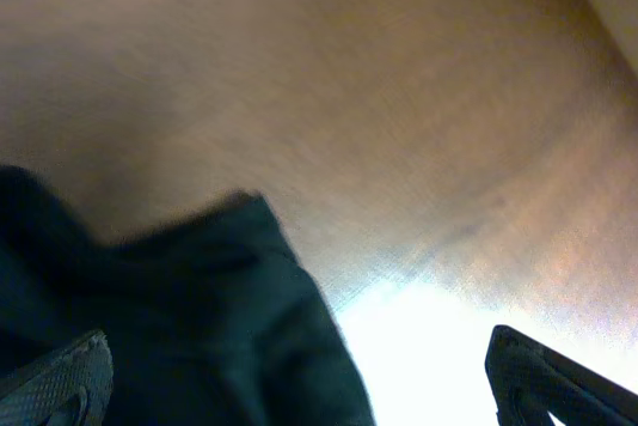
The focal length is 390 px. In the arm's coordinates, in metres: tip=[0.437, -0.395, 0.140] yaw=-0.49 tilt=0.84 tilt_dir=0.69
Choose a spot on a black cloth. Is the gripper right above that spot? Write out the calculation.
Black cloth: at (198, 294)
Going straight down, the gripper lands at: (214, 341)
Gap right in the image ≈ -0.009 m
Gap up in the image ≈ 0.021 m
Image right, in the arm's axes = (cos(yaw), sin(yaw)) = (cos(-0.49), sin(-0.49)) = (0.882, -0.471)
Image up, in the arm's axes = (-sin(yaw), cos(yaw)) = (0.471, 0.882)
Move = gap right × image right + gap up × image up = -0.009 × (0.882, -0.471) + 0.021 × (0.471, 0.882) = (0.002, 0.023) m
Target = tip + move = (0.437, -0.395) + (0.002, 0.023) = (0.439, -0.372) m
Length of the move = √(0.002² + 0.023²) = 0.023 m
Lined up (within 0.02 m)? 0.023 ≥ 0.02, so no
